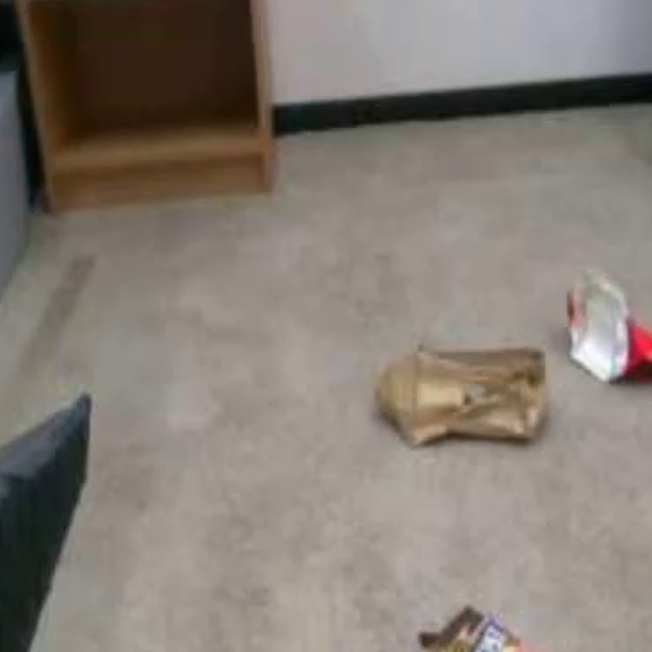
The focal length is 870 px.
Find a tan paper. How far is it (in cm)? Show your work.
Location: (434, 395)
Endpoints: (379, 397), (544, 397)
Apparent size = 544 − 379 = 165 px
Physical size ≈ 17.5 cm
Distance = focal length × physical size ÷ apparent size = 870 × 17.5 ÷ 165 = 92.3 cm
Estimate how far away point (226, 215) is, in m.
1.483
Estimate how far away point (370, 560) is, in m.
0.784
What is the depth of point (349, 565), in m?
0.777
